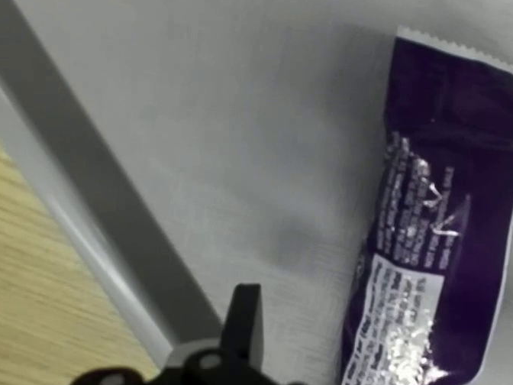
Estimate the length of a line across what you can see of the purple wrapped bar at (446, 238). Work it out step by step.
Real span ≈ 3.8 cm
Endpoints: (370, 225), (508, 250)
Span in pixels = √((508 - 370)² + (250 - 225)²) = 140 px
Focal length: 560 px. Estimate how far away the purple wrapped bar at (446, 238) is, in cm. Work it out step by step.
Depth = focal length · real span / span in pixels = 560 · 3.8 / 140 = 15.2 cm
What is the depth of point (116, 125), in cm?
17.0
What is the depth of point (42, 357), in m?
0.200
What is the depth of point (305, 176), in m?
0.172
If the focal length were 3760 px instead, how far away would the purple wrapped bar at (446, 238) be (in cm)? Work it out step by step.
Depth = focal length · real span / span in pixels = 3760 · 3.8 / 140 = 102.1 cm
